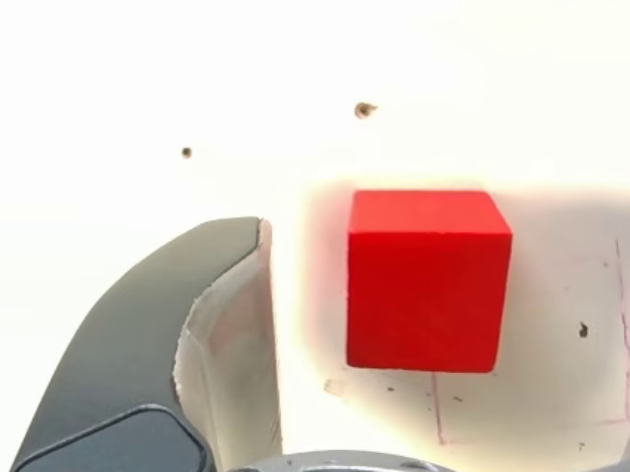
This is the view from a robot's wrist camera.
**With the gripper opened to 0.025 m, will the red cube at (428, 280) fit between the fingers?**
Nope.

**Estimate depth: the red cube at (428, 280). Answer in meters.**
0.148 m.

